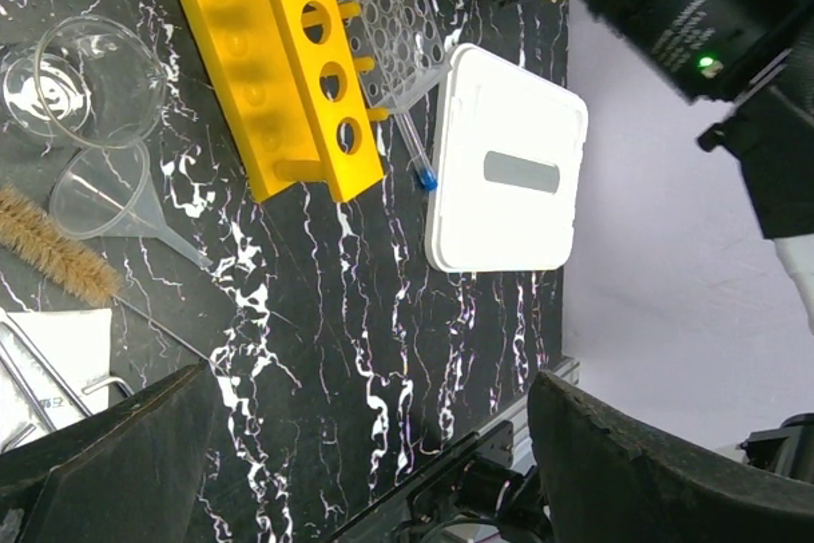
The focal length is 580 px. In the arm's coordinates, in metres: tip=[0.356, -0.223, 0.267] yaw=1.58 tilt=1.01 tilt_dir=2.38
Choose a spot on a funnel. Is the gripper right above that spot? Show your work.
Funnel: at (104, 198)
Spot straight below the gripper: (43, 271)
Gap right in the image ≈ 0.042 m
Gap up in the image ≈ 0.036 m
Image right, in the arm's axes = (cos(yaw), sin(yaw)) = (cos(1.58), sin(1.58)) = (-0.009, 1.000)
Image up, in the arm's axes = (-sin(yaw), cos(yaw)) = (-1.000, -0.009)
Move = gap right × image right + gap up × image up = 0.042 × (-0.009, 1.000) + 0.036 × (-1.000, -0.009) = (-0.036, 0.042) m
Target = tip + move = (0.356, -0.223) + (-0.036, 0.042) = (0.320, -0.181) m
Distance to move = √((-0.036)² + 0.042²) = 0.055 m
Lined up (within 0.02 m)? 0.055 ≥ 0.02, so no
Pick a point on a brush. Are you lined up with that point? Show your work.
Brush: at (2, 211)
Spot straight below the gripper: (43, 271)
Gap right in the image ≈ -0.016 m
Gap up in the image ≈ 0.031 m
Image right, in the arm's axes = (cos(yaw), sin(yaw)) = (cos(1.58), sin(1.58)) = (-0.009, 1.000)
Image up, in the arm's axes = (-sin(yaw), cos(yaw)) = (-1.000, -0.009)
Move = gap right × image right + gap up × image up = -0.016 × (-0.009, 1.000) + 0.031 × (-1.000, -0.009) = (-0.031, -0.016) m
Target = tip + move = (0.356, -0.223) + (-0.031, -0.016) = (0.325, -0.239) m
Distance to move = √((-0.031)² + (-0.016)²) = 0.035 m
Lined up (within 0.02 m)? 0.035 ≥ 0.02, so no
